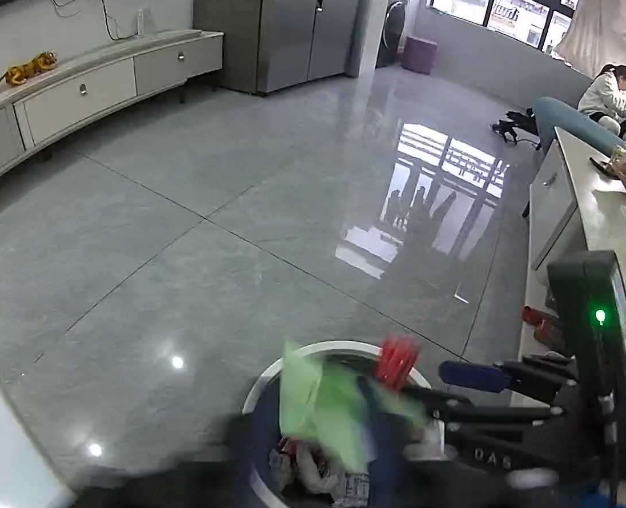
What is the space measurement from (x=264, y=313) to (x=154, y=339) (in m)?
0.265

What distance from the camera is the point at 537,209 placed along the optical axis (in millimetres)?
987

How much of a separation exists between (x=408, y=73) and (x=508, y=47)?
1.179m

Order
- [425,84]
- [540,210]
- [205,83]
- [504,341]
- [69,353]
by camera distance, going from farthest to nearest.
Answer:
[425,84] > [205,83] > [540,210] > [504,341] > [69,353]

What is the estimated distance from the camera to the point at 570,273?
0.391ft

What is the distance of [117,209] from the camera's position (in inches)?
40.52

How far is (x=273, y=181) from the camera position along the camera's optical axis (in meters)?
1.218

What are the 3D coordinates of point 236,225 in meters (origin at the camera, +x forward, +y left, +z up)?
(1.020, 0.224, 0.086)

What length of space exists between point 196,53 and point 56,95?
2.641 ft

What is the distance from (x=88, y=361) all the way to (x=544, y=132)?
218.8 centimetres

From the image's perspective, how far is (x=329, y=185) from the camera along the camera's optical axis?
124.5 centimetres

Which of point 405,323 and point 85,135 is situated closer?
point 405,323

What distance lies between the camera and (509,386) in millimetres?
206

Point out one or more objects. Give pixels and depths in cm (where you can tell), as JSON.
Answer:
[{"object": "long pale table", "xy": [608, 230], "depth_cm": 51.5}, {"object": "crumpled pale-green plastic wrapper", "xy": [328, 402]}]

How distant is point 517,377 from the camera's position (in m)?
0.203

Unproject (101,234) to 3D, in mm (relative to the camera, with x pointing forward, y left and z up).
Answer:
(937, 646, 75)

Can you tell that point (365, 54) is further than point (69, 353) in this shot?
Yes

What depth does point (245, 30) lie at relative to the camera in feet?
5.306
